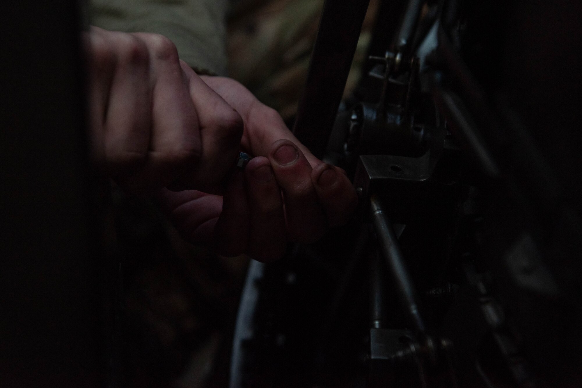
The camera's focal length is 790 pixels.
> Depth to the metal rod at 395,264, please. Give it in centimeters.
46.1 centimetres
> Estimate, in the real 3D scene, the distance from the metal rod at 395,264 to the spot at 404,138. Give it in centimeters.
13.5 centimetres
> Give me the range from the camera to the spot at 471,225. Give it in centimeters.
46.4 centimetres
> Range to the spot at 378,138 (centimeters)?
56.6 centimetres
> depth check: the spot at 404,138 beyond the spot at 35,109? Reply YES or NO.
YES
